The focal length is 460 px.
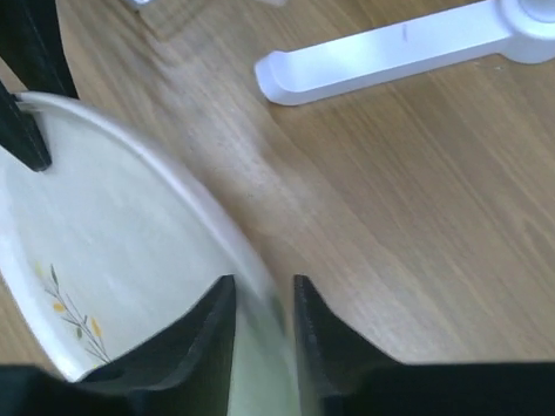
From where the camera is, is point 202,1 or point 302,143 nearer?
point 302,143

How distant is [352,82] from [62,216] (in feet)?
0.630

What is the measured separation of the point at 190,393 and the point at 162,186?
88 mm

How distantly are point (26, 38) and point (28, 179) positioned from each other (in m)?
0.074

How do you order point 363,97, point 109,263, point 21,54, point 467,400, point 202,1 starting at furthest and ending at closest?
point 202,1
point 363,97
point 109,263
point 21,54
point 467,400

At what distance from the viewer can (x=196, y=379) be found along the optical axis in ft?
0.273

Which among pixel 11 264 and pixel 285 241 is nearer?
pixel 11 264

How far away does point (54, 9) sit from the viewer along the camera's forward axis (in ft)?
0.516

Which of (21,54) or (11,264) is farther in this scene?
(11,264)

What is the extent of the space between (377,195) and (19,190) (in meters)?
0.203

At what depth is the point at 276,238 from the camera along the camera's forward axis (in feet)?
0.974

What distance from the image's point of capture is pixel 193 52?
32.7 centimetres

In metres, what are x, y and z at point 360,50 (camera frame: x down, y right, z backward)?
(-0.100, 0.053, -0.297)

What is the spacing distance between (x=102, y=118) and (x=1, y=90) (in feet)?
0.120

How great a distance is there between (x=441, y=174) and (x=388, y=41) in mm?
92

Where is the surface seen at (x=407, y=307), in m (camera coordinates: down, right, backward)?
(0.062, 0.081, -0.283)

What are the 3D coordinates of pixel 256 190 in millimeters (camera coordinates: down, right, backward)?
(-11, -14, -304)

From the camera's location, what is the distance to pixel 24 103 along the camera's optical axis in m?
0.166

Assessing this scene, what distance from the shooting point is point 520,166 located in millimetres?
296

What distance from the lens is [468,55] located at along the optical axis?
1.002 feet

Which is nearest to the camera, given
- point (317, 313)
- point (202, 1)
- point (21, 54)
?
point (317, 313)

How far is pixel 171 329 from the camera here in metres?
0.099

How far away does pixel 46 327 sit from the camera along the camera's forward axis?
25.9 cm
